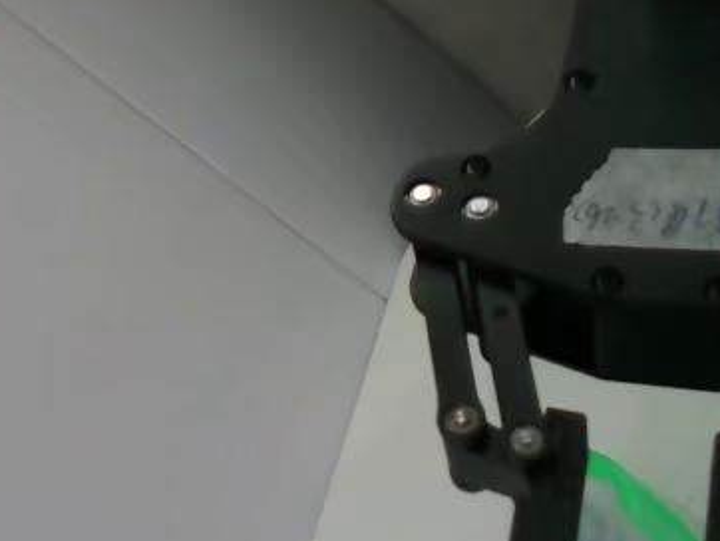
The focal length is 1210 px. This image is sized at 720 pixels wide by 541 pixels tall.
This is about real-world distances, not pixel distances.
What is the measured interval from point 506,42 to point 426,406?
1.892 feet

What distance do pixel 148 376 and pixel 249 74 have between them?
32.8 cm

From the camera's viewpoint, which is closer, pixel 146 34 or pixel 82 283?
pixel 82 283

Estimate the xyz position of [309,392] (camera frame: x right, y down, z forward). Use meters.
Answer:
(-0.032, 0.078, 0.769)

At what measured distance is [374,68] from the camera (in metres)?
1.069

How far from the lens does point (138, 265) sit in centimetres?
73.4

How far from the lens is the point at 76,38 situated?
0.818m

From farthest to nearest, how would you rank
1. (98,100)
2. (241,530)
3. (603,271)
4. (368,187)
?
1. (368,187)
2. (98,100)
3. (241,530)
4. (603,271)

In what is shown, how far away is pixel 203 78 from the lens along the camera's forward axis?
891 mm

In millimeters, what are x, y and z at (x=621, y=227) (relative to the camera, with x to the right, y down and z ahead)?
(41, -7, 191)

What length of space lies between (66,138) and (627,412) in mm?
432

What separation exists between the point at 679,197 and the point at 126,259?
1.876 ft

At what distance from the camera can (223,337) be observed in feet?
2.453

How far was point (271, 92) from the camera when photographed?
94.1cm

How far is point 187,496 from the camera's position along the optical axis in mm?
655

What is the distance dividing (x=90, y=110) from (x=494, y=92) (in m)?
0.514

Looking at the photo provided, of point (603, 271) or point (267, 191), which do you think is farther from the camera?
point (267, 191)

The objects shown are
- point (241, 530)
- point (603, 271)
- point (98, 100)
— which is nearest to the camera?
point (603, 271)

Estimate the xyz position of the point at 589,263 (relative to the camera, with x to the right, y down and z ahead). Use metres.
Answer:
(0.035, -0.001, 0.189)

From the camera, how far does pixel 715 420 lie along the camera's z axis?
16.17 inches

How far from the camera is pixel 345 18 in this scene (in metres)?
1.084

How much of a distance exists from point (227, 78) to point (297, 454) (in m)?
0.320

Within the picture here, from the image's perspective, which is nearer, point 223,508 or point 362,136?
point 223,508
